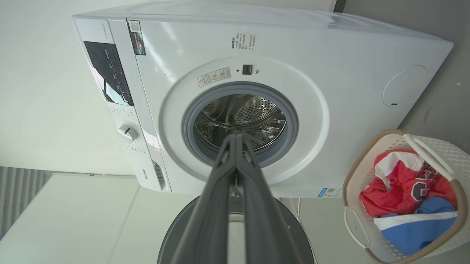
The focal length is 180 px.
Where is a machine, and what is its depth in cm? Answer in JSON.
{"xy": [330, 73], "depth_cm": 40.6}
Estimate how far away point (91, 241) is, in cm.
112.8
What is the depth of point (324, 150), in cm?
55.7
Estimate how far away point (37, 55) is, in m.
0.955
